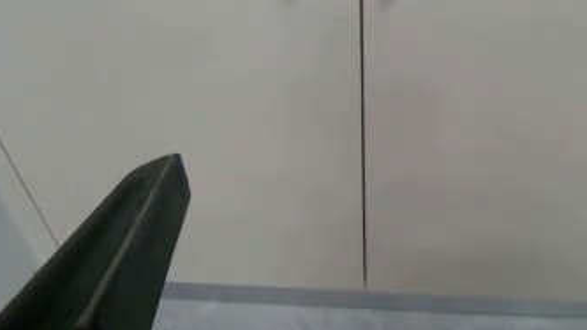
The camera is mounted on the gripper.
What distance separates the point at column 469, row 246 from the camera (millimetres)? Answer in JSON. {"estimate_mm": 649}
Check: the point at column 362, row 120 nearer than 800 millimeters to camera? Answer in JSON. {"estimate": true}
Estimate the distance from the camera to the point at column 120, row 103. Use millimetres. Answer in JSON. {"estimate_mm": 587}
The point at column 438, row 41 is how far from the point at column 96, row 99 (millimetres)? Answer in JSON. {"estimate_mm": 332}
